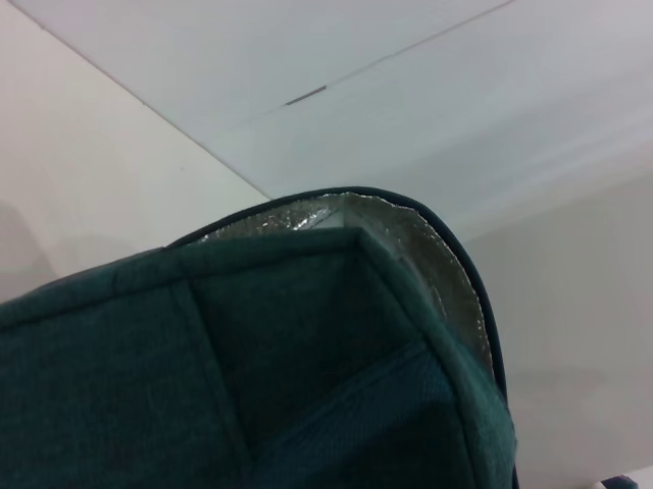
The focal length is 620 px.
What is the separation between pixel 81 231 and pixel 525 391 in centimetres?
130.8

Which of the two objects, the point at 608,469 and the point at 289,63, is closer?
the point at 289,63

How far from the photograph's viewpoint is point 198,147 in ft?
2.11

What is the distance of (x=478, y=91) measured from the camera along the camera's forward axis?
70.7 cm

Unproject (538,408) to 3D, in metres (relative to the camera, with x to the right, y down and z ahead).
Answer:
(0.512, 0.378, 1.471)

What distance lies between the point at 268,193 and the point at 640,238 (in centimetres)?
95.6

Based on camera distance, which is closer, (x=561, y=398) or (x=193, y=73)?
(x=193, y=73)

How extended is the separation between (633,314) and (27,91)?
1.37 metres

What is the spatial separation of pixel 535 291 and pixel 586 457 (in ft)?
1.32

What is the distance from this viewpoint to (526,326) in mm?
1460

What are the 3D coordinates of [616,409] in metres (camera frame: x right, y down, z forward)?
(0.676, 0.370, 1.432)

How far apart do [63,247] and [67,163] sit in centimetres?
6.8

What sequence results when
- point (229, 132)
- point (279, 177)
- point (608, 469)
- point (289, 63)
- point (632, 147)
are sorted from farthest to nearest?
point (608, 469), point (632, 147), point (279, 177), point (229, 132), point (289, 63)

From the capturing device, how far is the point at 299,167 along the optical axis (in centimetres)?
77.2

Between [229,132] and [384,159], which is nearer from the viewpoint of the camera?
[229,132]

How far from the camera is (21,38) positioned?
1.298 feet

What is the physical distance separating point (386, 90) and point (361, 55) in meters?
0.08

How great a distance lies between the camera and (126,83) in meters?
0.51

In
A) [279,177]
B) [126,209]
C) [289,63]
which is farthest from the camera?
[279,177]

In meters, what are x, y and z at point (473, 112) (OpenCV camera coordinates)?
(0.188, -0.165, 0.761)

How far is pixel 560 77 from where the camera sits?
738mm

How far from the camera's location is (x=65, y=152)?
39.9 cm

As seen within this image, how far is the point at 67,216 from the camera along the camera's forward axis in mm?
374
